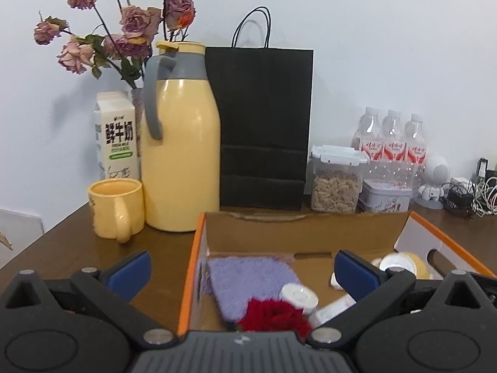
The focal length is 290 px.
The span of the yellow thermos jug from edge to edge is 13.4 centimetres.
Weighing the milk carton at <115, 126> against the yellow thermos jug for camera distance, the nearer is the yellow thermos jug.
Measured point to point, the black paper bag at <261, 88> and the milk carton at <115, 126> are 29.7 centimetres apart.
